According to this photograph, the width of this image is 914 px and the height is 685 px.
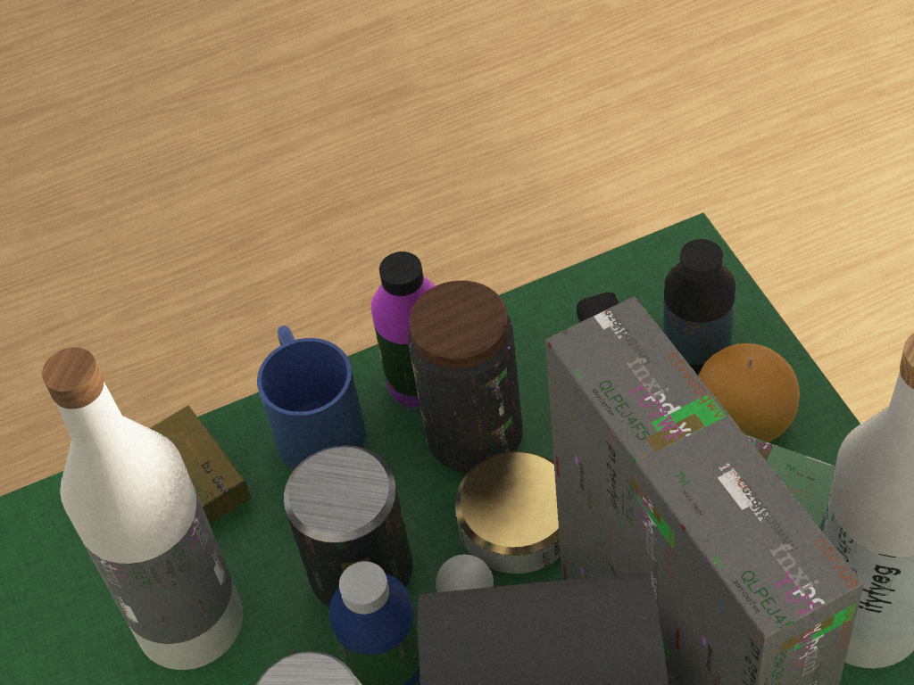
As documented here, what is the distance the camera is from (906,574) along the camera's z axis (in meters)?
0.95

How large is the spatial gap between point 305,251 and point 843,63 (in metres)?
0.81

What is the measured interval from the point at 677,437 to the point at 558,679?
0.20 metres

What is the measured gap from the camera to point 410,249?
212.7 centimetres

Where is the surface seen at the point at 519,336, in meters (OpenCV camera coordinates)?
(0.048, -0.005, 1.242)

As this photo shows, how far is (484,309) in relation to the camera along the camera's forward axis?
3.533 feet

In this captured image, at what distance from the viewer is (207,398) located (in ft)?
6.59

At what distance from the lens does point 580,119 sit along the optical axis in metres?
2.24

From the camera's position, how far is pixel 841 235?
2076 millimetres

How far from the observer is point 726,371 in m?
1.12

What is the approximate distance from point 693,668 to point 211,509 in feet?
1.31

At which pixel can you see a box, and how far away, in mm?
[689, 512], 816 mm

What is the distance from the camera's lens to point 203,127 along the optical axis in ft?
7.54

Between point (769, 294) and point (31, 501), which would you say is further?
point (769, 294)

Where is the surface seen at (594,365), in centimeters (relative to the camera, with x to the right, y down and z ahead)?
(7.5, 1.2, 87.6)

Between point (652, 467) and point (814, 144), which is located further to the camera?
point (814, 144)

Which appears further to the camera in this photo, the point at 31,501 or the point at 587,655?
the point at 31,501

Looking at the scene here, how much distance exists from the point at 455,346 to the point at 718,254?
209 millimetres
